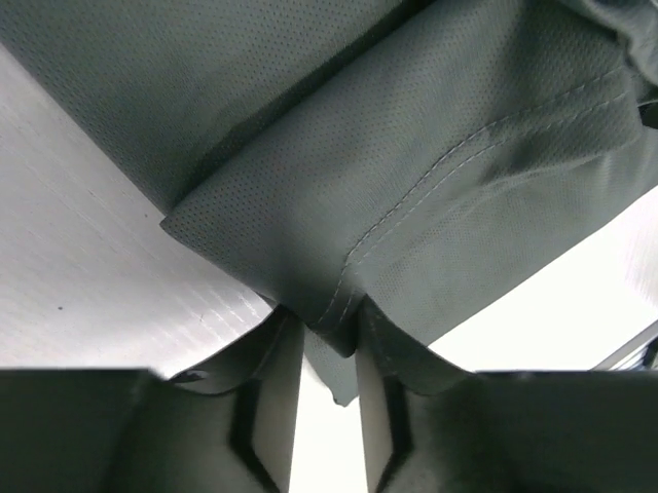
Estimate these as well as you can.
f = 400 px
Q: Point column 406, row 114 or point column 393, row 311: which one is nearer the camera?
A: point column 406, row 114
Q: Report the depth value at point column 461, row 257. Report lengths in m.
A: 0.162
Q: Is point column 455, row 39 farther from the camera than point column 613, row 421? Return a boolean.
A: True
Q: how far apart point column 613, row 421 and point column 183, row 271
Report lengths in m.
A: 0.118
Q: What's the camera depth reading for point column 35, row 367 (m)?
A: 0.125
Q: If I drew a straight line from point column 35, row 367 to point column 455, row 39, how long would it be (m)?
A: 0.154
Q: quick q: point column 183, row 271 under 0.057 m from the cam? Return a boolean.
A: False
